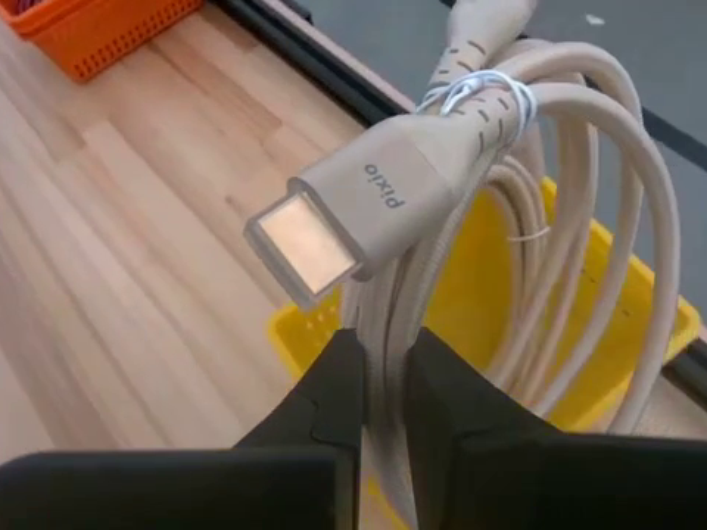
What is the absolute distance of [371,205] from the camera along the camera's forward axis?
0.275 feet

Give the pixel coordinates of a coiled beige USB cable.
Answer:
[569, 221]

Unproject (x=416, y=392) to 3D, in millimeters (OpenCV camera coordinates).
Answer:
(10, 21, 80)

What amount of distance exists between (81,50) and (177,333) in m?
0.23

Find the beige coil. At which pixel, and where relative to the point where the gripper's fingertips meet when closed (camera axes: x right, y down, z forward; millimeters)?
(386, 331), offset (2, -5, -10)

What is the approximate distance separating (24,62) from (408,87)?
1230 millimetres

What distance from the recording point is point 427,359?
88 millimetres

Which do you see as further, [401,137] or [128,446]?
[128,446]

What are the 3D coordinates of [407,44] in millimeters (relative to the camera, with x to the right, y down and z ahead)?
(170, -704, 1539)

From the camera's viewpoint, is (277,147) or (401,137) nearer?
(401,137)

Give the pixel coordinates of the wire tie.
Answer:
[473, 84]

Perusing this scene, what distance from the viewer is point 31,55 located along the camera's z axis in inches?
15.15

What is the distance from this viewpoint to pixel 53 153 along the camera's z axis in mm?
341

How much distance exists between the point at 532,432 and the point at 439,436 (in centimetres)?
1.3

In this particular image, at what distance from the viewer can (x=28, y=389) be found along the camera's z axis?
27.1 centimetres

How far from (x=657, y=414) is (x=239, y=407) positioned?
0.23m

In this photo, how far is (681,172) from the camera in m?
1.33

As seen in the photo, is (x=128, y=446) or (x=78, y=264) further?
(x=78, y=264)

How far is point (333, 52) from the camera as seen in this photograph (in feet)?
1.17

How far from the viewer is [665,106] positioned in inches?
56.02
